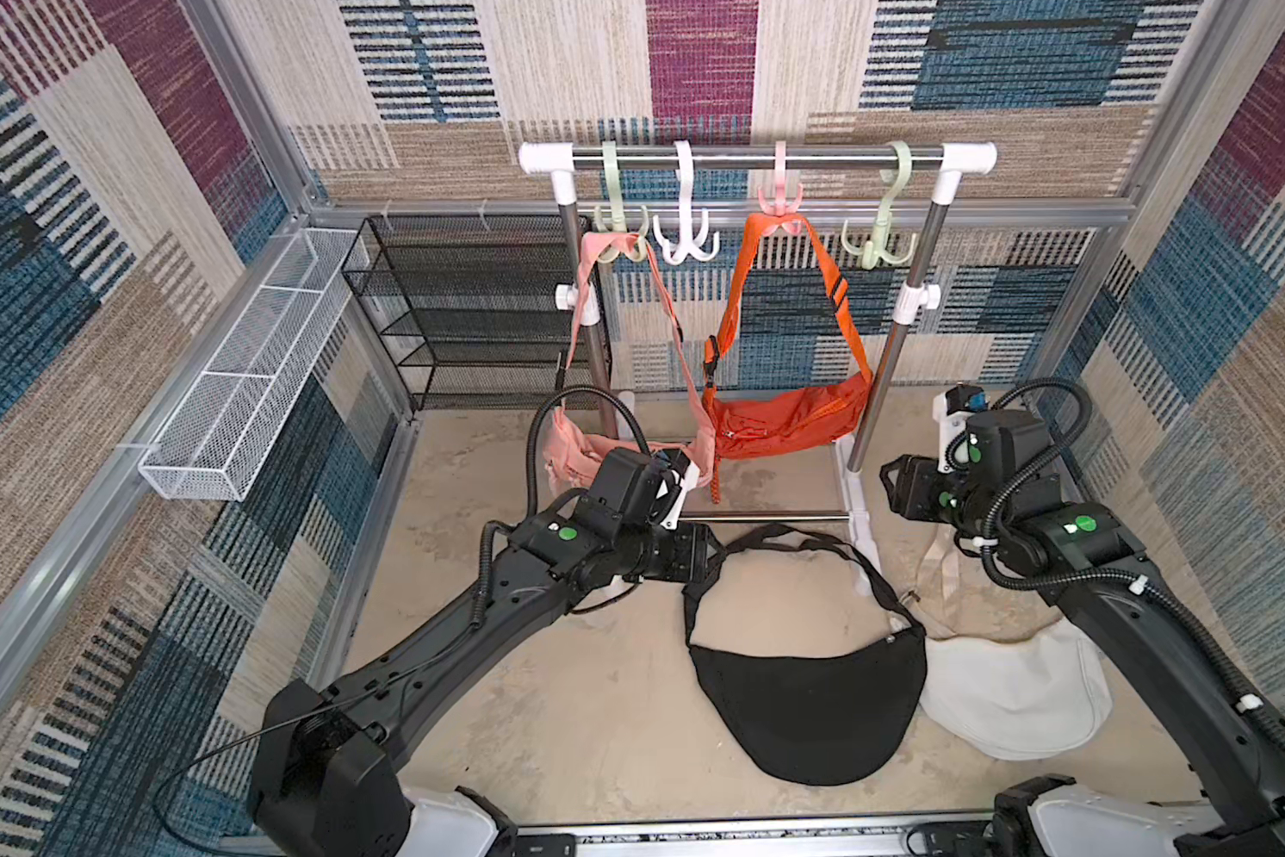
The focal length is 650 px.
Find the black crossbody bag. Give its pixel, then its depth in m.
(820, 718), 0.829 m
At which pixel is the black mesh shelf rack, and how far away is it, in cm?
(483, 293), 109.2 cm
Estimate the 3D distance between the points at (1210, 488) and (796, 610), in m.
0.558
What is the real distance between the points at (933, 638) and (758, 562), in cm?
26.7
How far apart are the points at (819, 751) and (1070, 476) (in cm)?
69.4
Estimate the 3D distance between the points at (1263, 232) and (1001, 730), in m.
0.663
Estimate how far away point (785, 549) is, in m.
1.006
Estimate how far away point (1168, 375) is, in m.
0.908
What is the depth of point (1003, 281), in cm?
108.8
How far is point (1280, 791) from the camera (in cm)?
39.5
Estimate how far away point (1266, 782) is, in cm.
40.0
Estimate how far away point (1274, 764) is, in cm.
40.6
